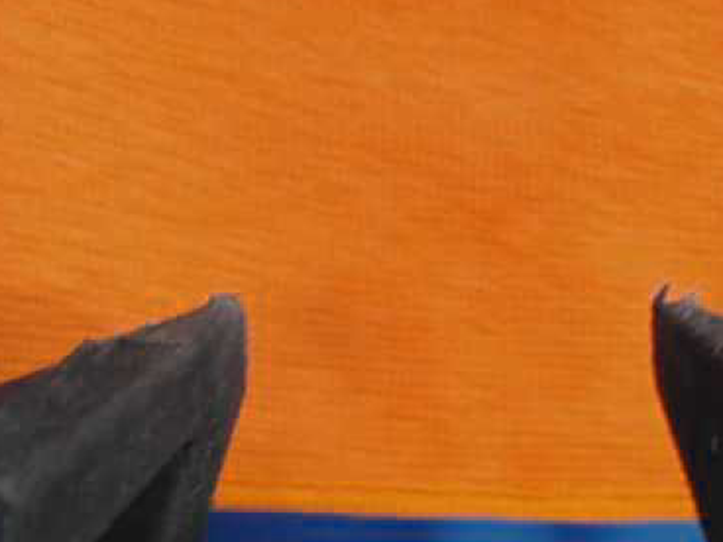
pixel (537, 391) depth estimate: 21.3 centimeters
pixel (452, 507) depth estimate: 20.8 centimeters
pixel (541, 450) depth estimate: 21.2 centimeters
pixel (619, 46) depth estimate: 22.8 centimeters
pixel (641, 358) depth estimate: 21.7 centimeters
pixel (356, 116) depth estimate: 21.8 centimeters
